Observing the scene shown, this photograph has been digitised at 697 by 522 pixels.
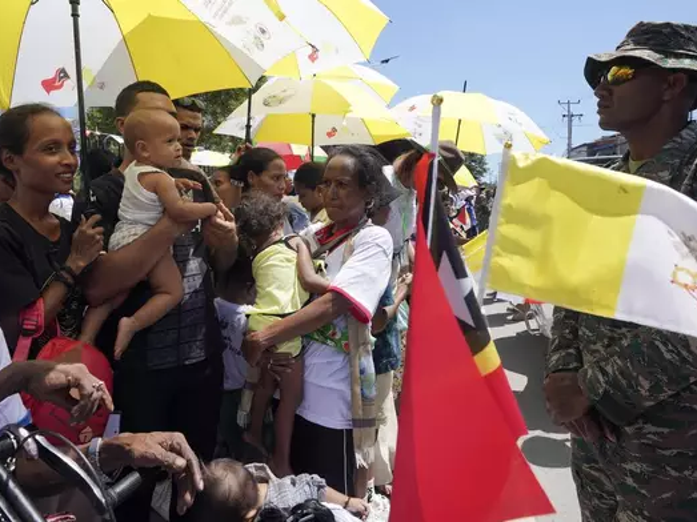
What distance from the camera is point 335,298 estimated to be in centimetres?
243

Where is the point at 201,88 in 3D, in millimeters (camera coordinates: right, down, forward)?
(-950, -1118, 3553)

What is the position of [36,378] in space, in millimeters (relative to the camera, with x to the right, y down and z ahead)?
(-759, 287, 1321)

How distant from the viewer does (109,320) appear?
2.25m

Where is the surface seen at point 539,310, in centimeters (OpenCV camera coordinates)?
(229, 60, 675)

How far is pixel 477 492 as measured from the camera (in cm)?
148

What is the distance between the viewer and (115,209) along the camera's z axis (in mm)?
2345

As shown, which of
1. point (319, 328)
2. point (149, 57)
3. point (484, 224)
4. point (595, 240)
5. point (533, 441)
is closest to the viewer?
point (595, 240)

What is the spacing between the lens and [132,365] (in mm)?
2267

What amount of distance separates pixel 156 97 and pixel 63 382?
1630 millimetres

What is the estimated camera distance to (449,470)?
1484 mm

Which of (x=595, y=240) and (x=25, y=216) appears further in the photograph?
(x=25, y=216)

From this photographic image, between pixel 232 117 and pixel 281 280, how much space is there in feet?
14.3

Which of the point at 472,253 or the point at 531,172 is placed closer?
the point at 531,172

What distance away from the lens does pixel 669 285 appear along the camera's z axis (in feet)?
4.53

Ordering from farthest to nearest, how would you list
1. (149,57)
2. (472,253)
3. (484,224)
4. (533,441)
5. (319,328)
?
(484,224), (533,441), (149,57), (319,328), (472,253)

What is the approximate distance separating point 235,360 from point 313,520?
1.06 metres

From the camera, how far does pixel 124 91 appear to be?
2.66m

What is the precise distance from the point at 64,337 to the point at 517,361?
539cm

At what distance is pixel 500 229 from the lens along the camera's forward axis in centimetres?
152

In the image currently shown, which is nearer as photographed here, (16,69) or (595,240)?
(595,240)

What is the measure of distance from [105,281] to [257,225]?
2.81 feet

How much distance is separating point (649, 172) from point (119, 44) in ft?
10.1
